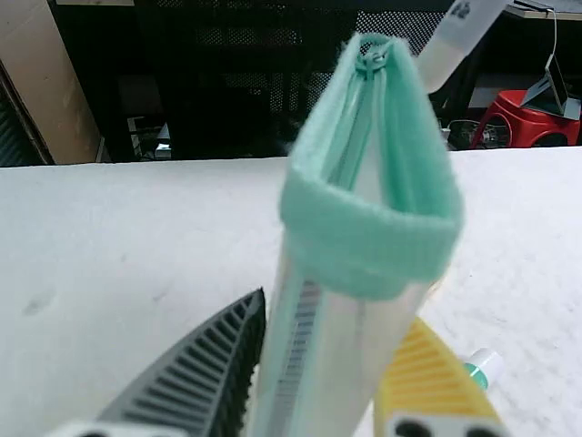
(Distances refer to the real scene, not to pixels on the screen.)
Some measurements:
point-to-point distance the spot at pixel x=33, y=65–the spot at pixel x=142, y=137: 0.686 m
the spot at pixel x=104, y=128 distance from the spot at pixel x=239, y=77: 0.982 m
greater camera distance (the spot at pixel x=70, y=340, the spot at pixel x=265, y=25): the spot at pixel x=265, y=25
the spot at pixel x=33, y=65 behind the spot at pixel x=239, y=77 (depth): 0.375 m
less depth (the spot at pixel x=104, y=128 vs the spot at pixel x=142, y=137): the spot at pixel x=104, y=128
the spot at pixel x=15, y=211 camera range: 0.387 m
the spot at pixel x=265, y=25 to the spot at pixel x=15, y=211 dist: 0.339 m
